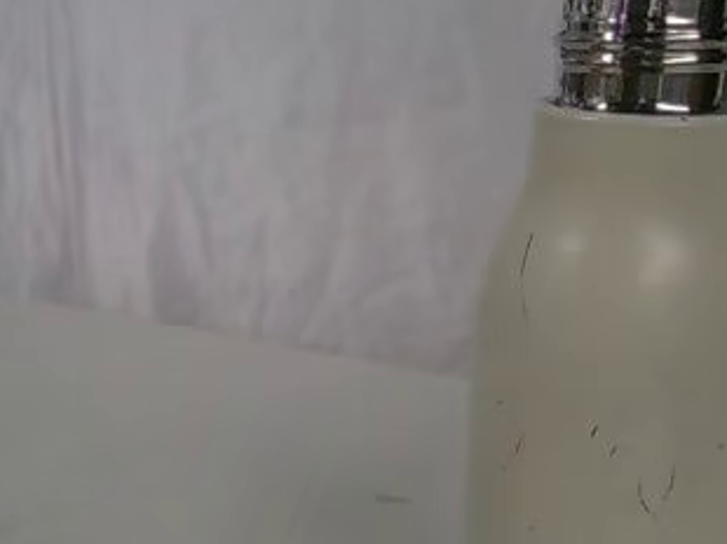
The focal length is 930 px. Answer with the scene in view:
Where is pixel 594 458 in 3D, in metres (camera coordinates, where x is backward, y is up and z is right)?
(-0.194, -0.040, 0.049)

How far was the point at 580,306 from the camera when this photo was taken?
0.620 ft

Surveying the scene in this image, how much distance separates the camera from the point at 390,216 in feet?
2.19

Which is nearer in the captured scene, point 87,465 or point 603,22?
point 603,22

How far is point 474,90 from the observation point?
0.62m

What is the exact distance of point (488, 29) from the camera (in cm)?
60.4

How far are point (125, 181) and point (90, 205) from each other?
47mm

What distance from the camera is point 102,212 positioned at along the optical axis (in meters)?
0.79

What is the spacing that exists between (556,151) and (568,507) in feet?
0.25

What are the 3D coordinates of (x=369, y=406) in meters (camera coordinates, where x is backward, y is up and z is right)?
(-0.571, -0.084, 0.003)

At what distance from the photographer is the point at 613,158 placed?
188 mm

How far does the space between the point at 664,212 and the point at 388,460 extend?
0.34m

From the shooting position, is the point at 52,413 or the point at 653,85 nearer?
the point at 653,85

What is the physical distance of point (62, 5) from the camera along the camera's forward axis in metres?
0.76

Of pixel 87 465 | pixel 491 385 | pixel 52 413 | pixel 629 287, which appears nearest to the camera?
pixel 629 287

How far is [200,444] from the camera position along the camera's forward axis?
1.698ft

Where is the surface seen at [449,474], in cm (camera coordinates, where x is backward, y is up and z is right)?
(-48.0, -10.7, 4.5)

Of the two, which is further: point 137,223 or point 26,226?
point 26,226

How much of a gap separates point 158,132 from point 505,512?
1.934 ft

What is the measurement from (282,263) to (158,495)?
0.29 metres

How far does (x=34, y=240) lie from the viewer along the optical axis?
33.05 inches

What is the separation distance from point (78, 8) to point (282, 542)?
508 millimetres

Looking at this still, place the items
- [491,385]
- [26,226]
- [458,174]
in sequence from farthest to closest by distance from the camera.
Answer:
[26,226] → [458,174] → [491,385]
